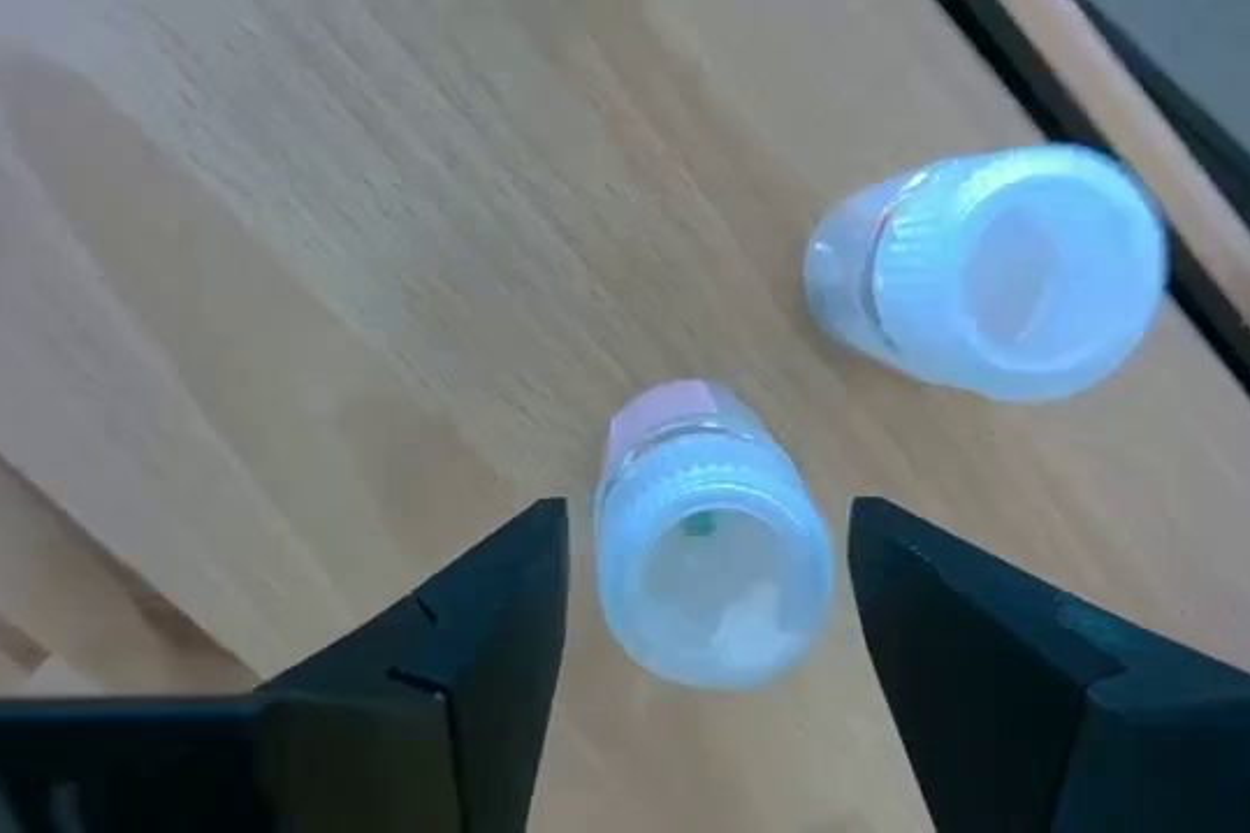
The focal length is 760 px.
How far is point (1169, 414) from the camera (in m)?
0.16
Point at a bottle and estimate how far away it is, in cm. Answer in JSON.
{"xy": [989, 261], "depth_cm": 9.4}
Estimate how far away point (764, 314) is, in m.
0.15
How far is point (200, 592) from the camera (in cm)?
16.2
